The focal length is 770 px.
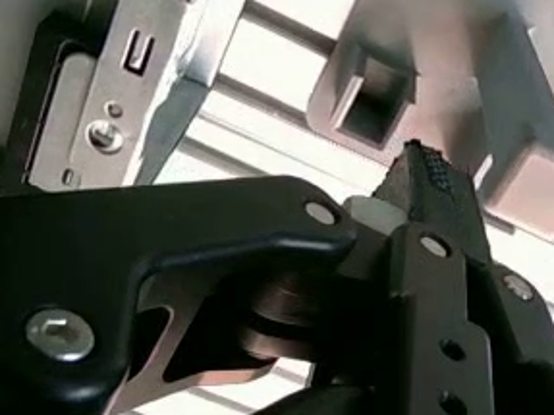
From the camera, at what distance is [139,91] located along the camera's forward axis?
0.670ft

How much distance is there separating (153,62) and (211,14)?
0.158 metres

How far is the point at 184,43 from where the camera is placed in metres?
0.207

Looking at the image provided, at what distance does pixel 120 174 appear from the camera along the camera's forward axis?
218 mm

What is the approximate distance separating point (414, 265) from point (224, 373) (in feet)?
0.105

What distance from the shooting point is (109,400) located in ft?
0.257

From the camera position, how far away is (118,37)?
0.649ft

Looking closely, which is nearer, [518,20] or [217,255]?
[217,255]

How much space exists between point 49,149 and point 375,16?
185 millimetres

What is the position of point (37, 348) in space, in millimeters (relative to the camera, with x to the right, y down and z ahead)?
(-23, 14, 76)

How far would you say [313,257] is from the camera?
0.359 ft

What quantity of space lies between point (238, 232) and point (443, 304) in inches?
1.17

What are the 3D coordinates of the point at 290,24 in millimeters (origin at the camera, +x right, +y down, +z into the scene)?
(7, -86, 367)

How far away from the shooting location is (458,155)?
1.218ft

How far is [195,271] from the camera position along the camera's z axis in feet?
0.324

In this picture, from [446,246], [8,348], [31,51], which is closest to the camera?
[8,348]

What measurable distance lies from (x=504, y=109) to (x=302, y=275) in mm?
188

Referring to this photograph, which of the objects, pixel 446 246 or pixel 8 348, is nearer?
pixel 8 348

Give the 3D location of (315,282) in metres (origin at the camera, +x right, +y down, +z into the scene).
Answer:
(0.006, 0.011, 0.113)

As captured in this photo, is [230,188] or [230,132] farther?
[230,132]

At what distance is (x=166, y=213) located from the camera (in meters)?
0.104

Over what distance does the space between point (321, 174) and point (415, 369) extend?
316 mm

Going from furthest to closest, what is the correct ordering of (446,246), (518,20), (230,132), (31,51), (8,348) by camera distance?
(230,132), (518,20), (31,51), (446,246), (8,348)
